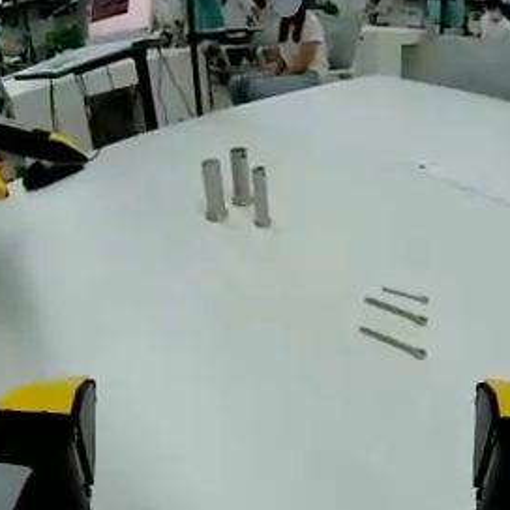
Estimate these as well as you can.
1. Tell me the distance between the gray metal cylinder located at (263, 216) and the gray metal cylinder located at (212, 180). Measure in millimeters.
67 millimetres
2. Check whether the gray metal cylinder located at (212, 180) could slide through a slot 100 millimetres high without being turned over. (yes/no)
Yes
